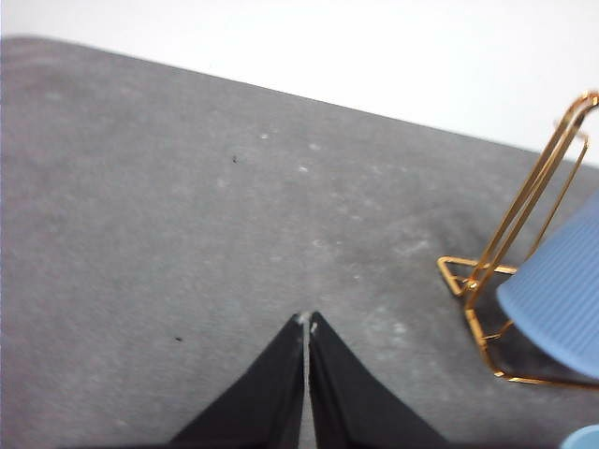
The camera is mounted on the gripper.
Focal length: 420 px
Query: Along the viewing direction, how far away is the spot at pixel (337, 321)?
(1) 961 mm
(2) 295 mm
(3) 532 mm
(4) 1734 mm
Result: 2
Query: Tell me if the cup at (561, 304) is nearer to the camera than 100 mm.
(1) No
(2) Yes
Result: 1
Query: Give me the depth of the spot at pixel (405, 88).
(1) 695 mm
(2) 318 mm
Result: 1
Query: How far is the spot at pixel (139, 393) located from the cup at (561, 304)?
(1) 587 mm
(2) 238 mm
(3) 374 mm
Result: 2
